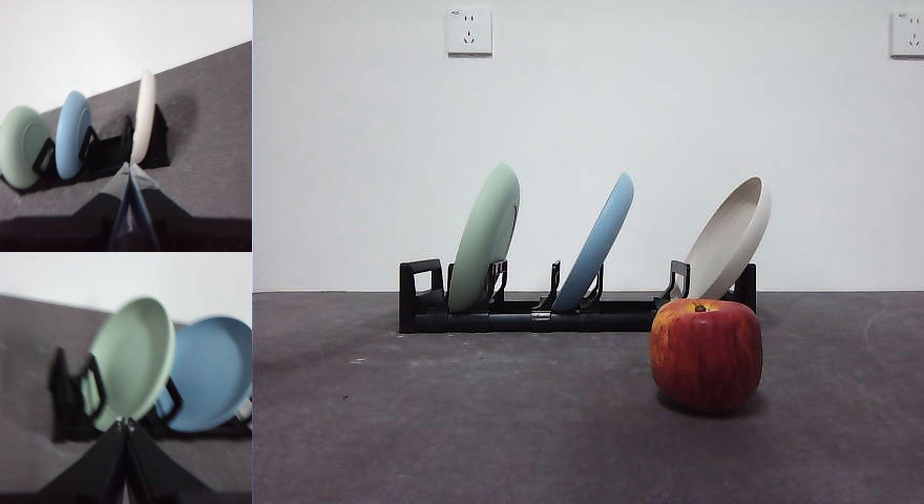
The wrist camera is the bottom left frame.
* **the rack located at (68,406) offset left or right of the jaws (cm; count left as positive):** 6.9
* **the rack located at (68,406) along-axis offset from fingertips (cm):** 25.4
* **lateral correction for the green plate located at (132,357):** right
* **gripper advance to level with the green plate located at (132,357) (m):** 0.361
